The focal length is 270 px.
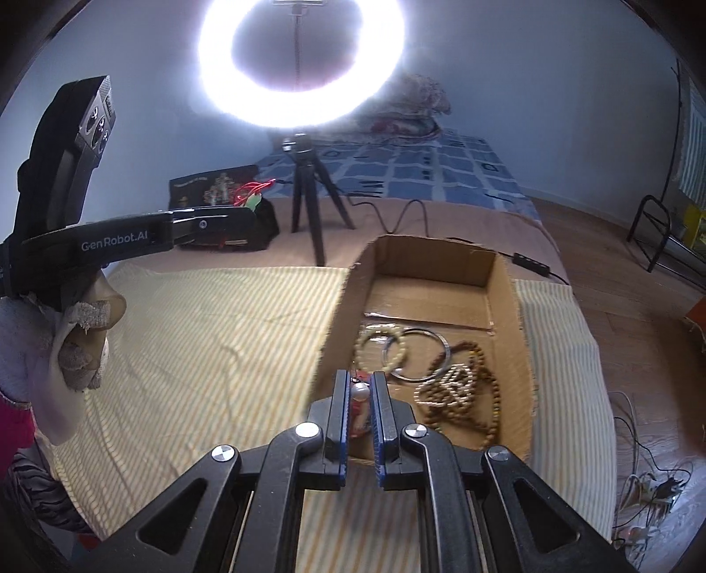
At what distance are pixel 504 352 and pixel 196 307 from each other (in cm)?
41.8

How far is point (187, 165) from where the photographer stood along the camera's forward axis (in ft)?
2.18

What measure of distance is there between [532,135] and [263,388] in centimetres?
177.0

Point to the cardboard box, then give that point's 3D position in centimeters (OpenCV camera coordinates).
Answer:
(507, 282), at (17.1, -2.7, 27.1)

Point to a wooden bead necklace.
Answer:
[480, 396]

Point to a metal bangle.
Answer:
[423, 352]

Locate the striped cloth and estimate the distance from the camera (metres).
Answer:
(212,334), 0.326 metres

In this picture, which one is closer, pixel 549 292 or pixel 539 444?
pixel 539 444

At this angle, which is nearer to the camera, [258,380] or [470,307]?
[258,380]

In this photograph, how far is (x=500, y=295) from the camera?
28.7cm

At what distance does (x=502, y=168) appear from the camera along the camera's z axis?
2.627ft

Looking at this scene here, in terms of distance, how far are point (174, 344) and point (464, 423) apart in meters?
0.37

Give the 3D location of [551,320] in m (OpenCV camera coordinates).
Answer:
(0.263, 0.019, 0.295)

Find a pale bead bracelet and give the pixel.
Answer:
(379, 347)

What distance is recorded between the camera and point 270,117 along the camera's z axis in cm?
29.2

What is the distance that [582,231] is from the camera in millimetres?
1085

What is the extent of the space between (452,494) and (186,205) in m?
0.58

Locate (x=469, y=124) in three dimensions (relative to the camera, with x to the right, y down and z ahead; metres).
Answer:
(0.650, -1.032, 1.188)

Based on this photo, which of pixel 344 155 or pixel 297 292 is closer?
pixel 297 292

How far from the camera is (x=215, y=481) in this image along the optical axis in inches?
1.92

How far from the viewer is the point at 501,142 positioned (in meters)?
1.20

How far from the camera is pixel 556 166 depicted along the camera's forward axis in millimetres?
1160
